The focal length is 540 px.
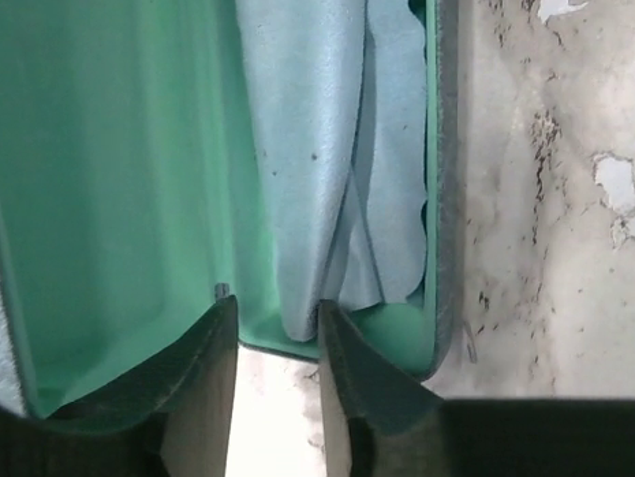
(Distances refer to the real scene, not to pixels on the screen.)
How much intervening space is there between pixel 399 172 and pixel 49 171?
0.081 meters

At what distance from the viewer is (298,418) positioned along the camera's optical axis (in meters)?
0.182

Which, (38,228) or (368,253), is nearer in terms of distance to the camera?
(38,228)

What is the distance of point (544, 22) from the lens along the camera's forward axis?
12.0 cm

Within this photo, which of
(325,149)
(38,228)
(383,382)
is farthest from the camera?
(325,149)

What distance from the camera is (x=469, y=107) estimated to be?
0.434 ft

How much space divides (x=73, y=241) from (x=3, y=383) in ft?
0.110

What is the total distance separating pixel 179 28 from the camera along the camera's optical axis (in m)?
0.142

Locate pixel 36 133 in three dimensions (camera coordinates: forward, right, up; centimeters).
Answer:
(11.0, -5.9, 2.2)

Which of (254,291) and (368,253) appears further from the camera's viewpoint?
(254,291)

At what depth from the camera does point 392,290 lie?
14.2cm

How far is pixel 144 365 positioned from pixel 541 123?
10.1 cm

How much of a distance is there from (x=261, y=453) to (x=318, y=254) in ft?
0.309

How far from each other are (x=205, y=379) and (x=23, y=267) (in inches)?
1.89

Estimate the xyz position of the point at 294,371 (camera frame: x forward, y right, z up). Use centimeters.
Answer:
(17.8, -0.8, -4.4)

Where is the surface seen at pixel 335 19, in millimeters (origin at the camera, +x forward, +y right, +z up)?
(130, 4, 53)

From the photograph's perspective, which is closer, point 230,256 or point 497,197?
point 497,197

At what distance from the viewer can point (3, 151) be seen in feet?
0.341

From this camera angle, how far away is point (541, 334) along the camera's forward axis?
136mm

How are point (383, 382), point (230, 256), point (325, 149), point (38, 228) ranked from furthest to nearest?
1. point (230, 256)
2. point (325, 149)
3. point (38, 228)
4. point (383, 382)

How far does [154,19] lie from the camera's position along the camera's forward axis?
138 millimetres

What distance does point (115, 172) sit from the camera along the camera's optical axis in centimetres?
13.1

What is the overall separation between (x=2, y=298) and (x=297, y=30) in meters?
0.091
